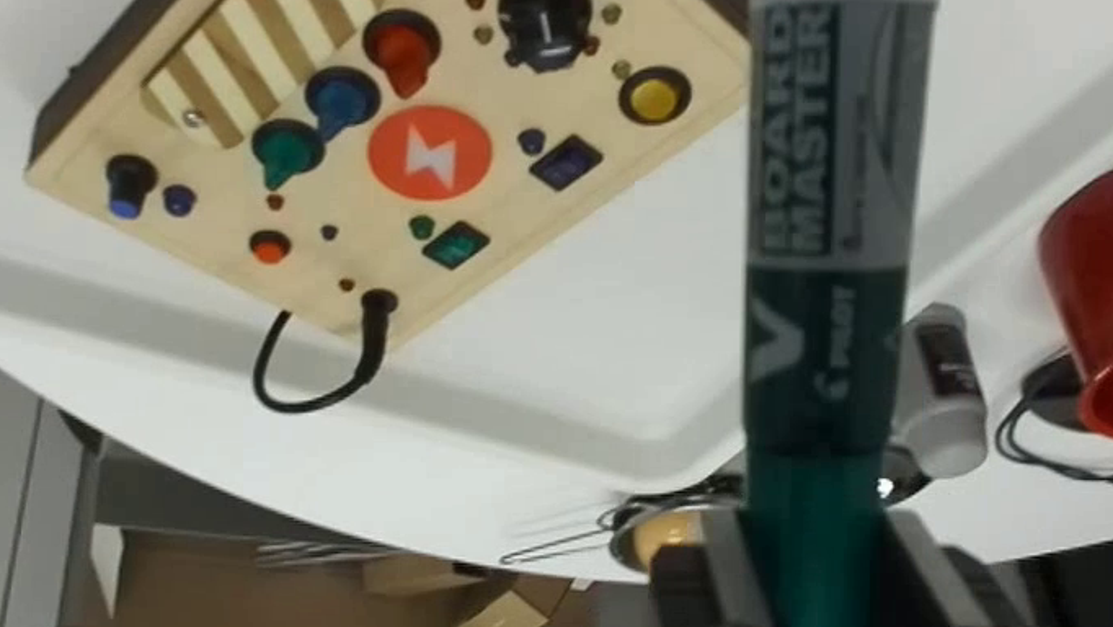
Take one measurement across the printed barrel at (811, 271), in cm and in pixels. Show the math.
Physical span ≈ 1.9 cm
Opposite edges: (746, 267), (906, 277)
Span in pixels = sqrt((906 - 746)^2 + (277 - 267)^2) = 160 px
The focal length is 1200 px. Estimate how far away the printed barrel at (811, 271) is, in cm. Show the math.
Depth = focal length * physical span / span in pixels = 1200 * 1.9 / 160 = 14.2 cm
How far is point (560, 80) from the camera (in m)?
0.36
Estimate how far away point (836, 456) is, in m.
0.15
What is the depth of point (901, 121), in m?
0.14
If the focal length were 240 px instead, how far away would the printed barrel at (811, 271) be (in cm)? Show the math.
Depth = focal length * physical span / span in pixels = 240 * 1.9 / 160 = 2.9 cm
